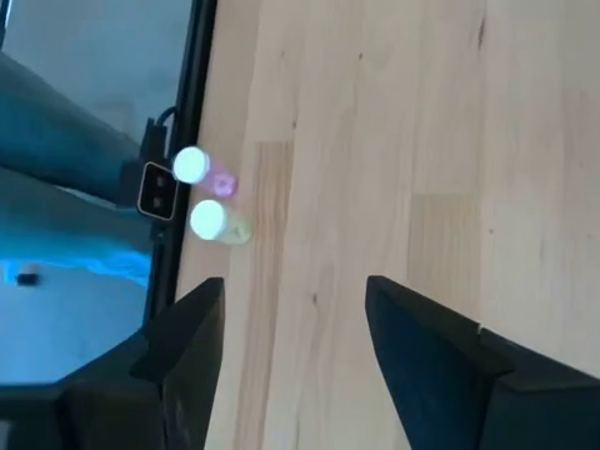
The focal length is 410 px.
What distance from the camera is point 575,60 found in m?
0.287

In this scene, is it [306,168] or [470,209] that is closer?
[470,209]

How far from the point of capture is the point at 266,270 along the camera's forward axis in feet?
1.076

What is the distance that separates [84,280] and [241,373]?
4.147ft

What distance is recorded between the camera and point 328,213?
320mm

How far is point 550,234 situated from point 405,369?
23.5 centimetres

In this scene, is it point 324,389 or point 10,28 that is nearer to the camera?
point 324,389

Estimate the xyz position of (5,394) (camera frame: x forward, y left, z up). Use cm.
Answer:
(3.2, 2.5, -1.4)

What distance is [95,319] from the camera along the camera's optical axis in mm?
1318

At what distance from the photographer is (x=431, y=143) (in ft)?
1.003

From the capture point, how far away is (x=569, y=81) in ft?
0.936

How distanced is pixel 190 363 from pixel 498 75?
314 mm

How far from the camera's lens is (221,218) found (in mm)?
280

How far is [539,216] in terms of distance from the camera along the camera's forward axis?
10.89 inches

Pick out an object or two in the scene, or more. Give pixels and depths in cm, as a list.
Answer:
- pink bottle [223,185]: 34.4 cm

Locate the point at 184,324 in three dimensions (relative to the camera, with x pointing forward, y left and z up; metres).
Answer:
(0.071, 0.021, -0.018)

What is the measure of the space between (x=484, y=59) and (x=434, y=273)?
0.161m
